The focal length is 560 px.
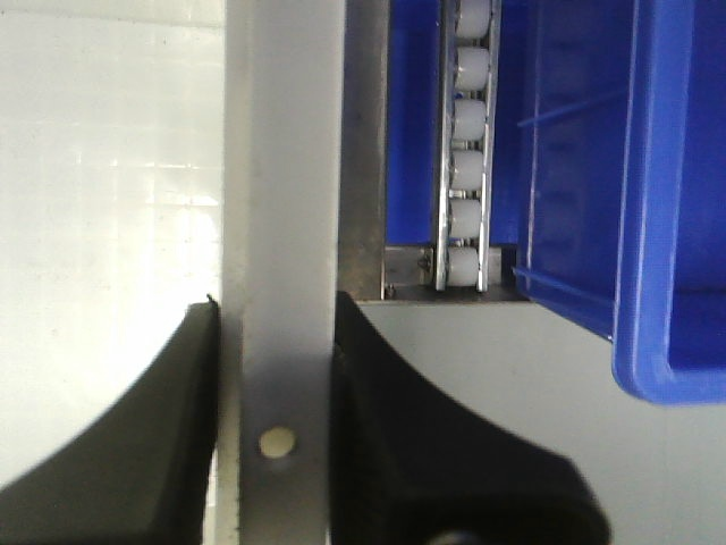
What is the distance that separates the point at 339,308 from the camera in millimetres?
114

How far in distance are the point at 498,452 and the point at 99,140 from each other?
0.27m

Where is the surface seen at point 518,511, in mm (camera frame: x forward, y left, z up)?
(54, -15, -25)

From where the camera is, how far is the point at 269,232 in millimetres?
95

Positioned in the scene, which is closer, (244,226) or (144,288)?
(244,226)

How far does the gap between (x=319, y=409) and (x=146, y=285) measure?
8.75 inches

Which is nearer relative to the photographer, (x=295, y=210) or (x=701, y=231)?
(x=295, y=210)

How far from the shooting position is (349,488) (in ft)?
0.27

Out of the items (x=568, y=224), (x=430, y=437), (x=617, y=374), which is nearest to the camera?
(x=430, y=437)

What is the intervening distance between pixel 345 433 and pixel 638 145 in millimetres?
184

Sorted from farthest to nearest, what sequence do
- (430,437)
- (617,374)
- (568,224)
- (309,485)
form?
(568,224) → (617,374) → (309,485) → (430,437)

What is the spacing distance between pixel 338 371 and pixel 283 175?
3.4 cm

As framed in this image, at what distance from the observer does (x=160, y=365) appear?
0.09m

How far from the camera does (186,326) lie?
0.11 m

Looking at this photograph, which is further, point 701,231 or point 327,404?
point 701,231

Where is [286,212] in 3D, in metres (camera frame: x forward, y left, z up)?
(0.096, 0.013, 0.007)

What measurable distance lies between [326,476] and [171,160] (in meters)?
0.23

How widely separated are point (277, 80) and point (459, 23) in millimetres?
310

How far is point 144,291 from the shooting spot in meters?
0.29

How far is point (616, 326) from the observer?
0.23 metres

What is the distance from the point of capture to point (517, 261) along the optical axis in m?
0.40

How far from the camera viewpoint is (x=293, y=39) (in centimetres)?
9.4

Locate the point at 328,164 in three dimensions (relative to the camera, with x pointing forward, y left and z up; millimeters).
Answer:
(96, 6, 15)
